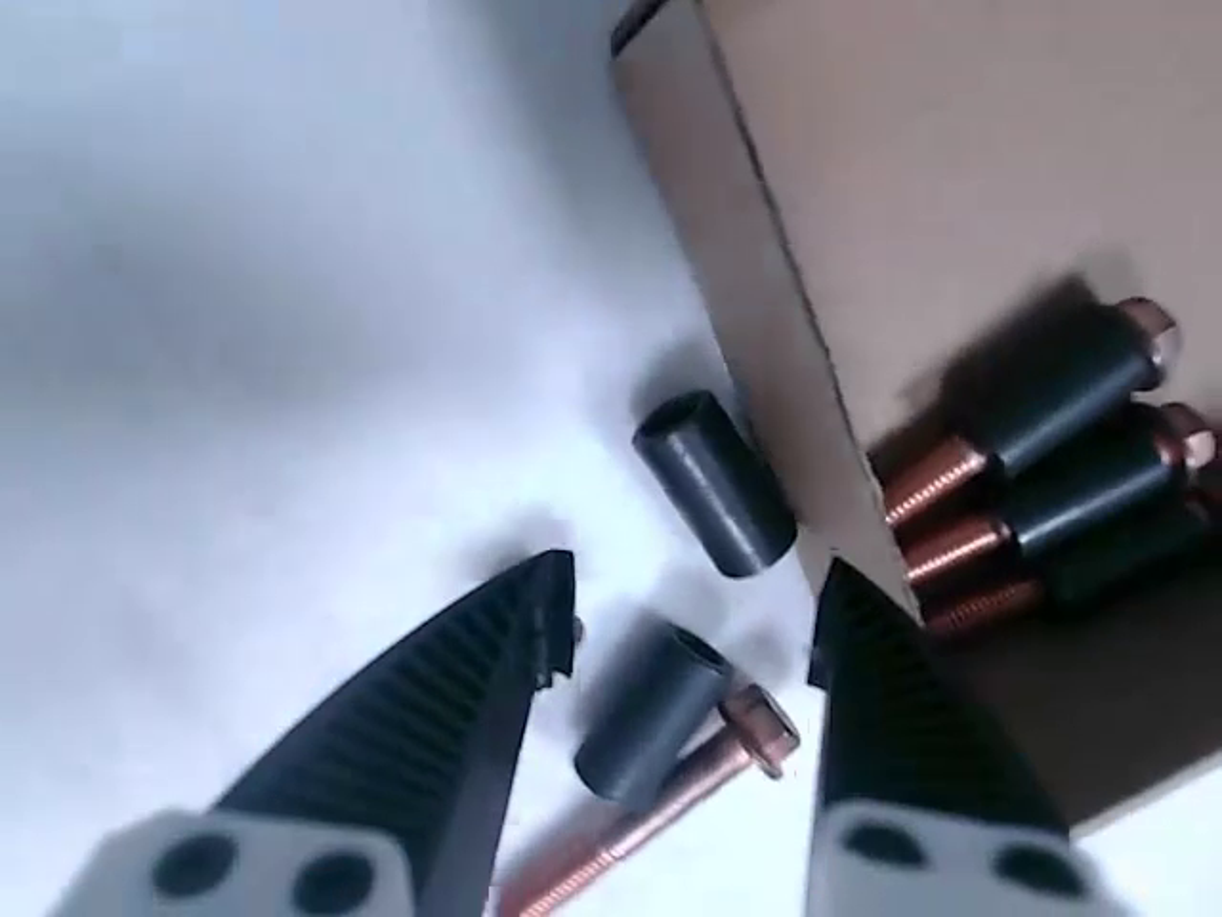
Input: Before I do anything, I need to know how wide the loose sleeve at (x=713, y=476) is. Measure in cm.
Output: around 1.8 centimetres
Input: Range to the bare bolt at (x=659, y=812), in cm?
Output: around 17.7 centimetres
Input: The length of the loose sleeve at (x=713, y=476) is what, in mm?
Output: around 37 millimetres
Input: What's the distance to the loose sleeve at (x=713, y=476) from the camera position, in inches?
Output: around 6.1 inches
